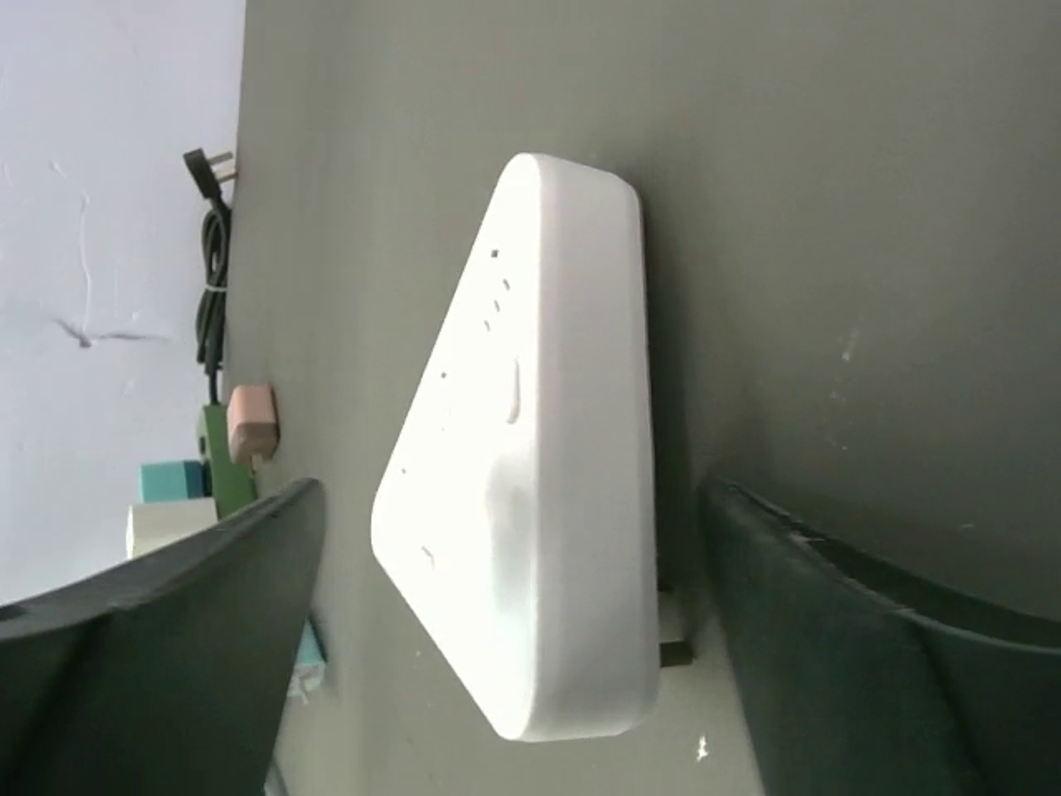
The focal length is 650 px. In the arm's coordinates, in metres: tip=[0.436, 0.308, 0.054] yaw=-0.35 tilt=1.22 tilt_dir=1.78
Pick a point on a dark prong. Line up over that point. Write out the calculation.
Dark prong: pixel (673, 649)
Where the gripper would land: (514, 491)
Error right in the image ≈ 0.014 m
Error up in the image ≈ -0.039 m
Image right, in the arm's axes = (cos(yaw), sin(yaw)) = (cos(-0.35), sin(-0.35)) = (0.939, -0.343)
Image up, in the arm's axes = (-sin(yaw), cos(yaw)) = (0.343, 0.939)
Move = error right × image right + error up × image up = 0.014 × (0.939, -0.343) + (-0.039) × (0.343, 0.939) = (0.000, -0.041) m
Target = tip + move = (0.436, 0.308) + (0.000, -0.041) = (0.436, 0.267) m
Length of the move = √(0.000² + (-0.041)²) = 0.041 m
Already lined up (within 0.02 m)? 0.041 ≥ 0.02, so no
